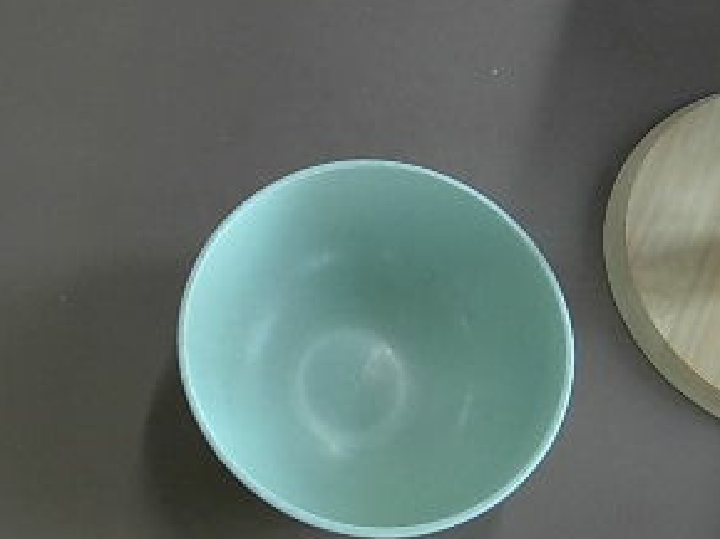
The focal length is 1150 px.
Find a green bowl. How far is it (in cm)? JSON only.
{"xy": [378, 346], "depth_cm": 43.9}
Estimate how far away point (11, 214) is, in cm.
47.1
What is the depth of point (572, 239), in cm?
46.5
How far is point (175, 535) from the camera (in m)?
0.426
